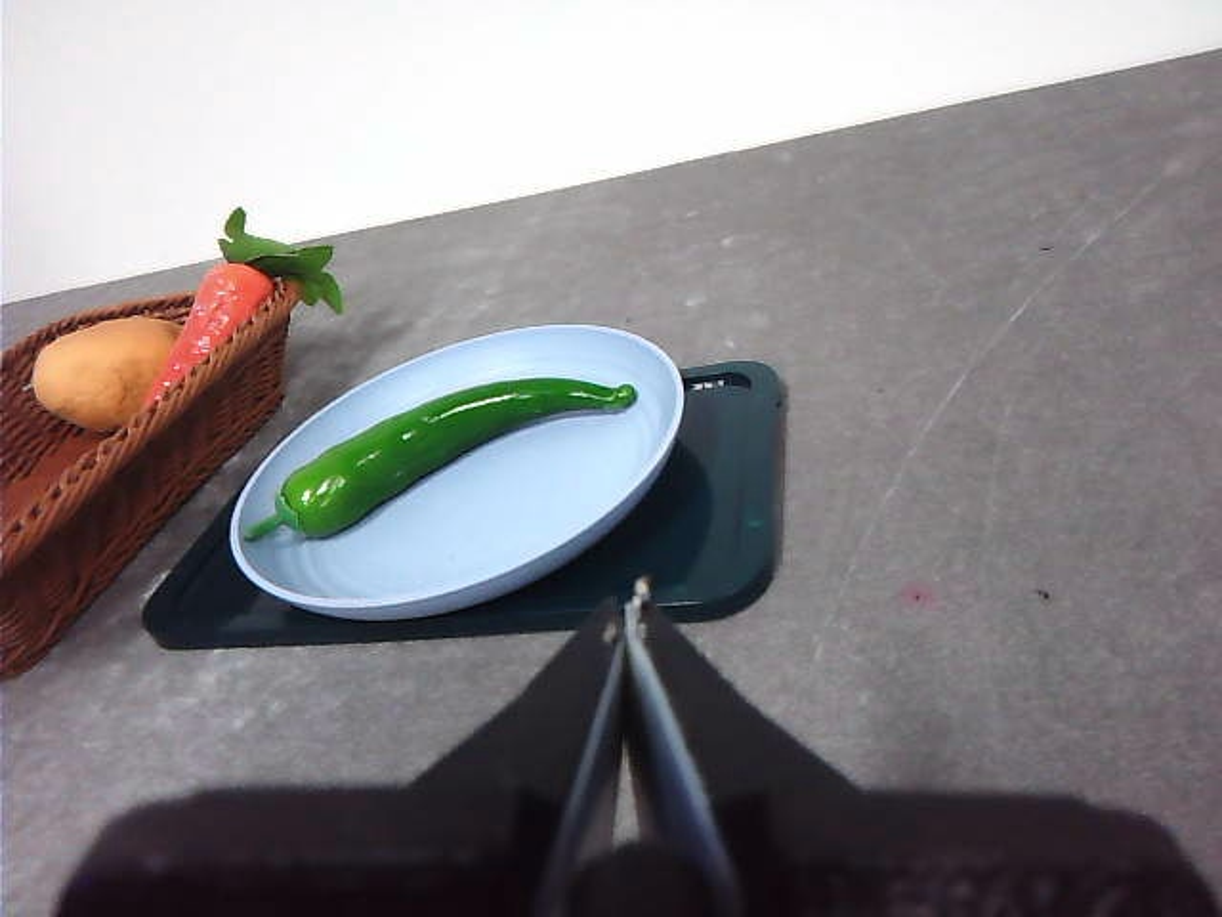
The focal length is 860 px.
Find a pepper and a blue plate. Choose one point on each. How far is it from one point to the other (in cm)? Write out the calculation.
Pepper: at (337, 488), depth: about 36.2 cm
Blue plate: at (506, 514), depth: about 35.6 cm
Gap in the image plane: about 7.3 cm
Depth gap = 36.2 - 35.6 = 0.6 cm
Straight-line distance = sqrt(gap in the image plane^2 + depth gap^2) = sqrt(7.3^2 + 0.6^2) = 7.3 cm
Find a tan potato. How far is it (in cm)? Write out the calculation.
Pixel: (96, 373)
Edges: (71, 421), (122, 320)
Size in the image = sqrt((122 - 71)^2 + (421 - 320)^2) = 113 px
Real size: about 6.2 cm
Distance from the camera = focal length * real size / size in the image = 860 * 6.2 / 113 = 47.2 cm
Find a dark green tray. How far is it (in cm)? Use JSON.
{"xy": [701, 533], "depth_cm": 32.1}
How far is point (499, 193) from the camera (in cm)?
74.5
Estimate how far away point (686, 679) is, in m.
0.101
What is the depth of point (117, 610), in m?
0.380
